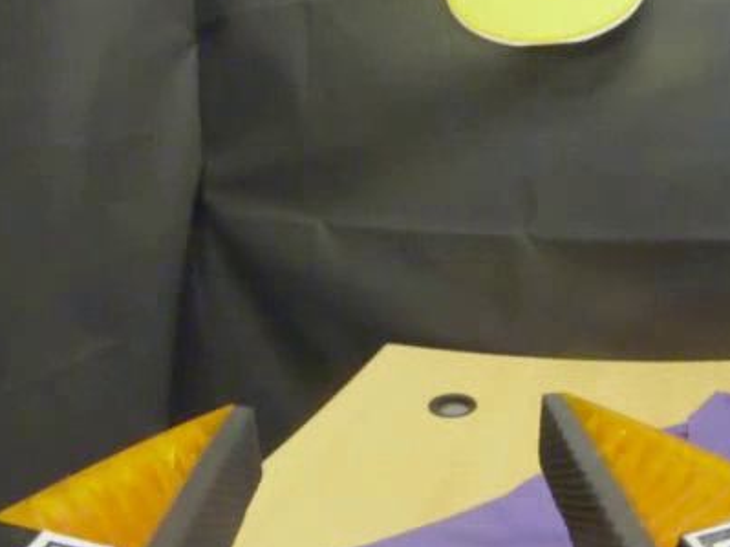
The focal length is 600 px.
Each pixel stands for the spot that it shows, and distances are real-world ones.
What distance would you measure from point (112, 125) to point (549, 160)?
0.73 meters

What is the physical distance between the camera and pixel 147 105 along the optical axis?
0.98 metres

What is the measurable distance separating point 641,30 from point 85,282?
953mm

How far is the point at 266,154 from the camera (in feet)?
3.29

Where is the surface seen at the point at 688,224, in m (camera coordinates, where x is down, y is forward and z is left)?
(-0.054, 0.687, -0.424)

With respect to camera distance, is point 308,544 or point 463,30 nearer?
point 308,544

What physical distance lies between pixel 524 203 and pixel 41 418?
838 mm

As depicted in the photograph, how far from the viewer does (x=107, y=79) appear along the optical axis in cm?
90.1

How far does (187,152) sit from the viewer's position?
1.08 meters

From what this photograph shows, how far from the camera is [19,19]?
72.9 centimetres

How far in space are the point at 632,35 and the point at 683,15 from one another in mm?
80

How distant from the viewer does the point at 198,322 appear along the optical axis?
3.843 ft

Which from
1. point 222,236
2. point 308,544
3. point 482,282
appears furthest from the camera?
point 222,236

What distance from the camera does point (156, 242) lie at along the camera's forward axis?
103.9 cm

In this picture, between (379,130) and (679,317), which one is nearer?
(679,317)

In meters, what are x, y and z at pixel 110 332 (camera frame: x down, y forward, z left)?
(0.134, 0.955, 0.437)

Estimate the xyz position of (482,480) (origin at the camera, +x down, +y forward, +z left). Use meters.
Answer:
(0.228, 0.520, -0.105)

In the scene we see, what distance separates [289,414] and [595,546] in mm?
1088

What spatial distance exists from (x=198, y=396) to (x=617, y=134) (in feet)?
3.26

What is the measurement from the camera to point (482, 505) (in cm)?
48.1

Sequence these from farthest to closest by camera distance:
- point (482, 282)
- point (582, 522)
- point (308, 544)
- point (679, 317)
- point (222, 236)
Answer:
point (222, 236) > point (482, 282) > point (679, 317) > point (308, 544) > point (582, 522)

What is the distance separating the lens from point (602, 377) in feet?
2.23

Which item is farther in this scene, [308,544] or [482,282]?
[482,282]
